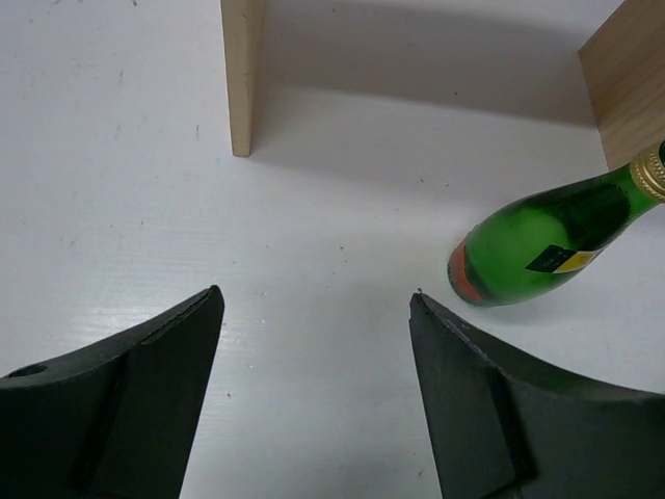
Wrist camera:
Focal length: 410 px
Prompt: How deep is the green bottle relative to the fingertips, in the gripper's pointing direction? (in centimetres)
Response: About 8.1 cm, forward only.

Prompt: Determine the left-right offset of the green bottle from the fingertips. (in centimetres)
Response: 13.0 cm right.

